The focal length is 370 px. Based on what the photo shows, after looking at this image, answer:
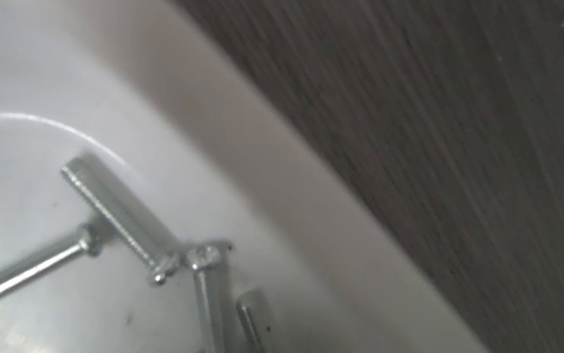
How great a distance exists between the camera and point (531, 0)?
0.11 m

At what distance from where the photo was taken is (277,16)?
0.09m

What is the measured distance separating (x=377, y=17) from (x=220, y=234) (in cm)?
6.5

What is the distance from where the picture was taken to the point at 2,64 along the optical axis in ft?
0.23

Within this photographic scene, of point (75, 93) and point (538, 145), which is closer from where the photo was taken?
point (75, 93)

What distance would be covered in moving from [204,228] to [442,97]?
74mm

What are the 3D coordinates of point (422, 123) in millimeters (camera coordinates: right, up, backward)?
(39, 14, -107)

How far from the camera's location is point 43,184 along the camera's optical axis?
75 mm

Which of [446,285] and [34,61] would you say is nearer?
[34,61]

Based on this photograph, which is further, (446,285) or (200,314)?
(446,285)

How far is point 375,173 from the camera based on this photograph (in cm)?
10.5

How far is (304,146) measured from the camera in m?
0.10

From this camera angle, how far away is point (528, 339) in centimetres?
13.6

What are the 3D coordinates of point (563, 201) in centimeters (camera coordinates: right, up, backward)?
(9.1, -0.8, -13.0)

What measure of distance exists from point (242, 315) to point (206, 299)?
12 mm

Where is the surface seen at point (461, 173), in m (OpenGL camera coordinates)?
(0.052, 0.001, -0.114)

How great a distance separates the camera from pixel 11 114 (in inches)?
2.82

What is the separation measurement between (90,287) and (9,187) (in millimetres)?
27

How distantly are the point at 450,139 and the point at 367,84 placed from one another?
0.102 ft

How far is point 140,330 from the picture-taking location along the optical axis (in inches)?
3.37

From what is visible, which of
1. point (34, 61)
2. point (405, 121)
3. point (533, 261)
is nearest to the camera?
point (34, 61)

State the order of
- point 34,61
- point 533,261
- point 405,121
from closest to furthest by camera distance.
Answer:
1. point 34,61
2. point 405,121
3. point 533,261

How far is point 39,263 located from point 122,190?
0.076ft
